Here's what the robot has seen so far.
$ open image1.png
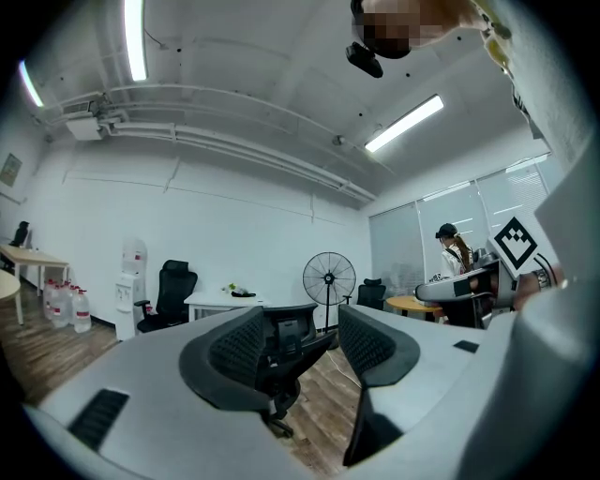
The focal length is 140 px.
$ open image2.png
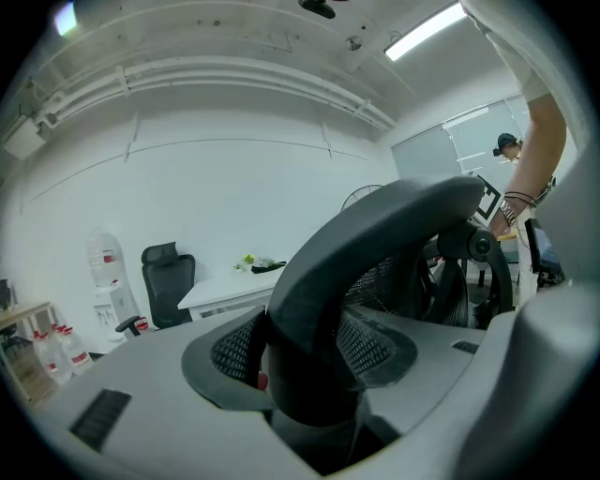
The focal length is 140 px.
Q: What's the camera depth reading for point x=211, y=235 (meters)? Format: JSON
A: {"answer_m": 1.31}
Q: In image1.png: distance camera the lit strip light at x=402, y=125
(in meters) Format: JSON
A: {"answer_m": 1.63}
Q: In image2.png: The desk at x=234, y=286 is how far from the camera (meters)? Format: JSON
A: {"answer_m": 0.96}
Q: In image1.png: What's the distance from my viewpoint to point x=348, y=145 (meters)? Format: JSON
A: {"answer_m": 3.10}
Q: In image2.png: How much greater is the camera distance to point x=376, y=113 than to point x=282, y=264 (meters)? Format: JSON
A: {"answer_m": 0.61}
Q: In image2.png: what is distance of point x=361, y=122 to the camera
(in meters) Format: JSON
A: {"answer_m": 2.74}
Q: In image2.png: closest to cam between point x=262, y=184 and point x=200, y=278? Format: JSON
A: {"answer": "point x=200, y=278"}
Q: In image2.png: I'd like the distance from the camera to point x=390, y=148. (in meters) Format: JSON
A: {"answer_m": 2.58}
